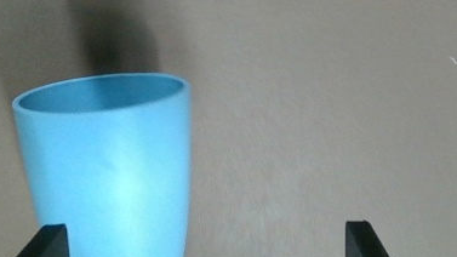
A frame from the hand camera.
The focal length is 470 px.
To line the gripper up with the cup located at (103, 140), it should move 3.9 cm to the left and 2.9 cm up.
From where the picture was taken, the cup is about 17.3 cm away.
